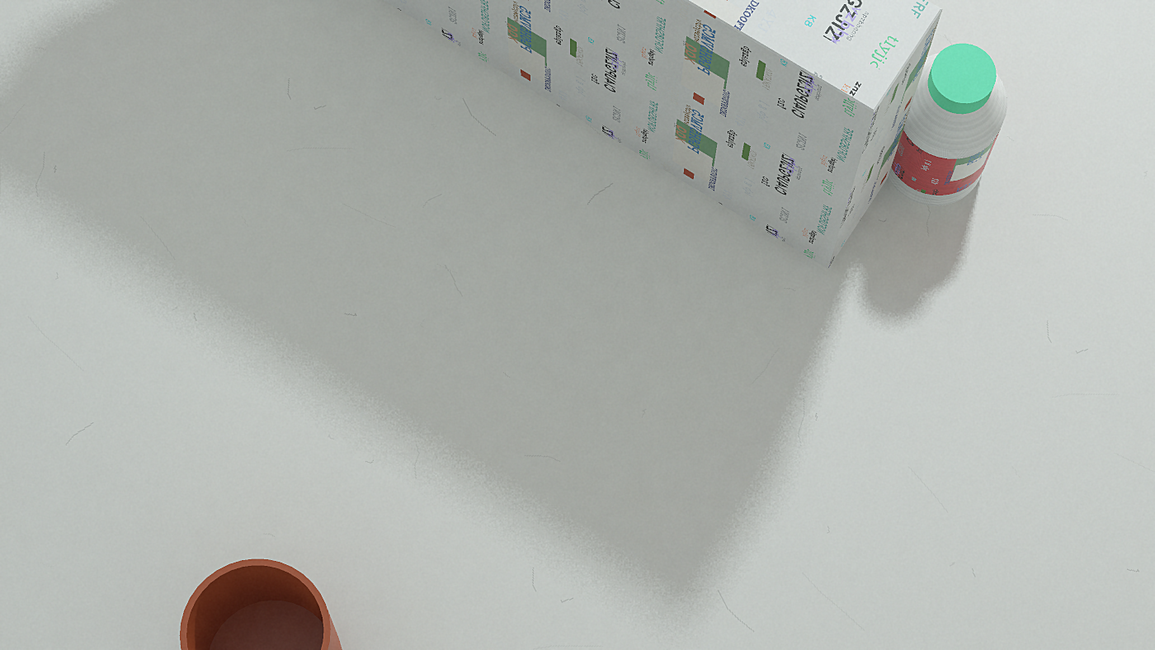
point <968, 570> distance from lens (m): 1.3
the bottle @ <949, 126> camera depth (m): 1.3
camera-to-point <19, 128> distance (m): 1.4
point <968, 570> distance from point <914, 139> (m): 0.2
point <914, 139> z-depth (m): 1.3
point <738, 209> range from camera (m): 1.3
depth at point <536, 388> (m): 1.3
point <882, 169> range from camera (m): 1.3
